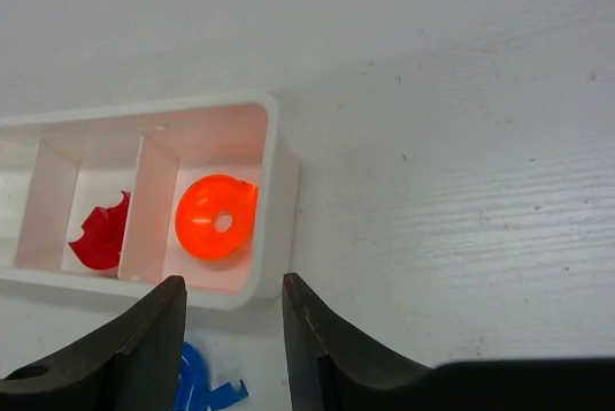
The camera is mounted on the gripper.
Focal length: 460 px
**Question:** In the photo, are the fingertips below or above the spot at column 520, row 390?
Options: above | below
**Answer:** above

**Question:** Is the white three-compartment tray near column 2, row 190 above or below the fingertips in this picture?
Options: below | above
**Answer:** above

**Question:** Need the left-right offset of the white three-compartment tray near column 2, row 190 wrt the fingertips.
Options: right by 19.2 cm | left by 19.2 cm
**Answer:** left by 19.2 cm

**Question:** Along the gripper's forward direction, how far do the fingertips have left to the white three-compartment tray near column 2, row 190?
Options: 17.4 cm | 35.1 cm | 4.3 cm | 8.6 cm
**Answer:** 17.4 cm

